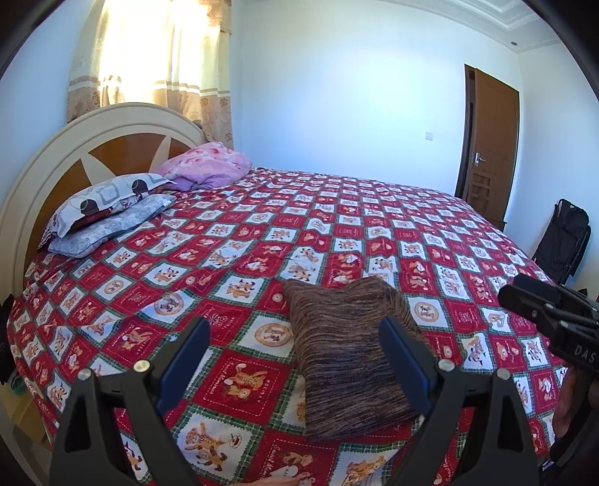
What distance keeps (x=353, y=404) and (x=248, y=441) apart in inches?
4.85

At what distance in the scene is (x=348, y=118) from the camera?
199.7cm

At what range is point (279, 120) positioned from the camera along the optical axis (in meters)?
2.144

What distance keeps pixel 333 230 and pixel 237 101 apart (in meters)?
2.214

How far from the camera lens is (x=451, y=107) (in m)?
1.617

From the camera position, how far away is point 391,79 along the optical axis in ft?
5.490

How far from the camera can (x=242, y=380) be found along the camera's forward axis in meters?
0.249

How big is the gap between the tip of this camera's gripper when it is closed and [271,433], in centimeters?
17.1

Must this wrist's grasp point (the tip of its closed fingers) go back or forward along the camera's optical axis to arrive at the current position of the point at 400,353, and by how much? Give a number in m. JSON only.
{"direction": "back", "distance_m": 0.048}

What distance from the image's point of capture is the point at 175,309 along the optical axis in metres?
0.346

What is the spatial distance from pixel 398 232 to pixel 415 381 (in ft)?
2.176

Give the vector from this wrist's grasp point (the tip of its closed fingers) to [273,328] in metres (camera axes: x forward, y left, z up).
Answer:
(0.205, 0.030, -0.076)

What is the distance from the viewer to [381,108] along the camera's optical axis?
6.120 feet

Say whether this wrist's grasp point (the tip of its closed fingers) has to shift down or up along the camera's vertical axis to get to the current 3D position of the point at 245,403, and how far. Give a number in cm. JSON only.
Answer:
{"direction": "down", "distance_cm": 13.7}

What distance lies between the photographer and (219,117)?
163.0 centimetres

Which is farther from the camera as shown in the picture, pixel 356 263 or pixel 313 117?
pixel 313 117

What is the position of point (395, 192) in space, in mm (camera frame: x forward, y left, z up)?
(1189, -593, 362)

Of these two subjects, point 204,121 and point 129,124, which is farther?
point 204,121

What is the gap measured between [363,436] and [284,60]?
2812 millimetres

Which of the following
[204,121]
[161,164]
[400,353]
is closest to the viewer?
[400,353]

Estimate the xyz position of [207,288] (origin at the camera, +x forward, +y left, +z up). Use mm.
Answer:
(404, 158, -63)

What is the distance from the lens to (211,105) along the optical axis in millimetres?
1499

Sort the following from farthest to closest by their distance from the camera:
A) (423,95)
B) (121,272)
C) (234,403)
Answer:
1. (423,95)
2. (121,272)
3. (234,403)

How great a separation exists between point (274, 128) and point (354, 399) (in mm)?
2518

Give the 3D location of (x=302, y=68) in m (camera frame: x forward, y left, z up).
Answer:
(1.821, -0.104, 1.964)

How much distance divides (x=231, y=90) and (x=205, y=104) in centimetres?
53.4

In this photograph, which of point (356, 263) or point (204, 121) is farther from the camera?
point (204, 121)
